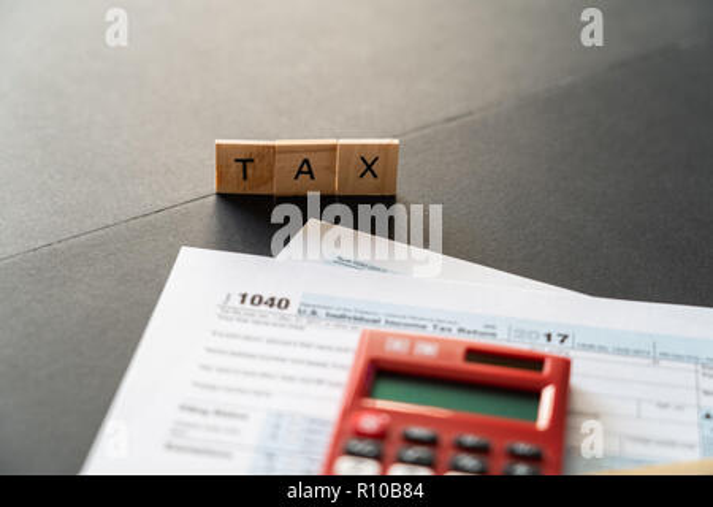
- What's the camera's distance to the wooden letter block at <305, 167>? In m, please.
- Roughly 0.399 meters.
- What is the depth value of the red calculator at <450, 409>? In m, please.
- Depth: 0.336 meters.
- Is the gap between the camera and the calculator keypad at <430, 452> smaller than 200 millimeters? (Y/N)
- N
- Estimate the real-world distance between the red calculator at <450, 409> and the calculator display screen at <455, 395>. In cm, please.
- approx 0.5 centimeters
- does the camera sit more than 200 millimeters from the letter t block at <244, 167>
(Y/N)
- Y
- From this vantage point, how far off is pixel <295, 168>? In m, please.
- Around 0.399 meters.
